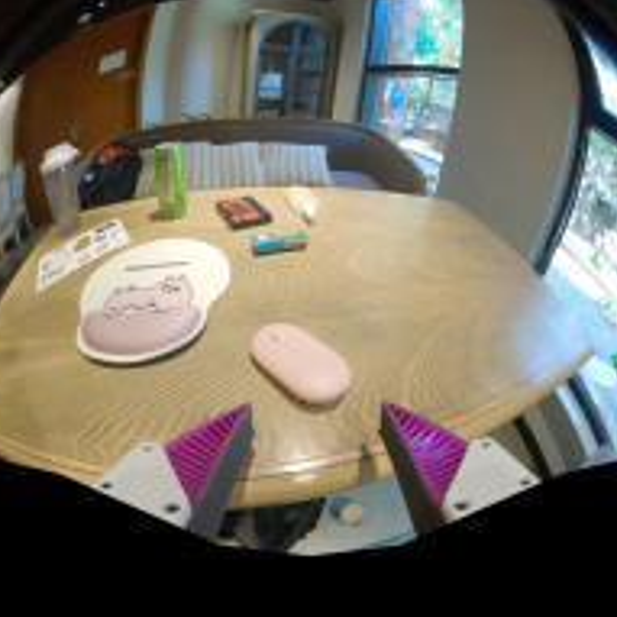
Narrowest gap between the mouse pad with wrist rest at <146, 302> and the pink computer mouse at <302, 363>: 0.06 m
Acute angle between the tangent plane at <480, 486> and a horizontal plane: 41°
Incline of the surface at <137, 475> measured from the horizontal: 38°
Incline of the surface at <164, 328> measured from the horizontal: 13°
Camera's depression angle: 43°
